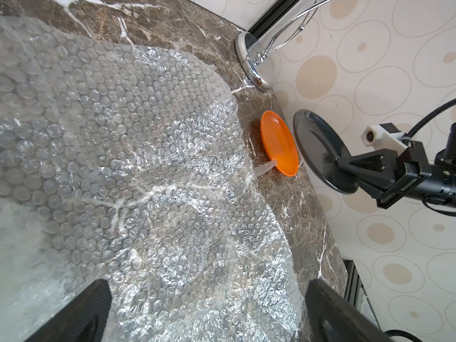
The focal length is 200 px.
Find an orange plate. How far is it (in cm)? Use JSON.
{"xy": [275, 135], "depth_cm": 46.0}
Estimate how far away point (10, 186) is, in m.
0.15
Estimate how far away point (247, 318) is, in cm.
26.3
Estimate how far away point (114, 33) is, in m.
0.25
